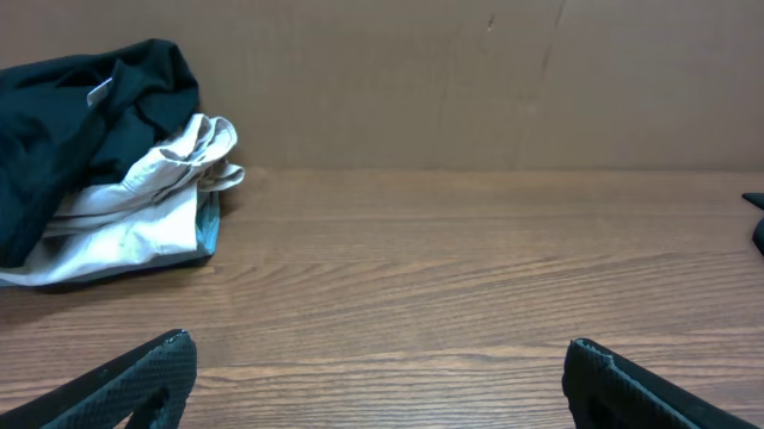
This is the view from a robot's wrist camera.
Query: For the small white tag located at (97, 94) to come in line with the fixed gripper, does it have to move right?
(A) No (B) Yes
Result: B
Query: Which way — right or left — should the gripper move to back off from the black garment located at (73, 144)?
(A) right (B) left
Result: A
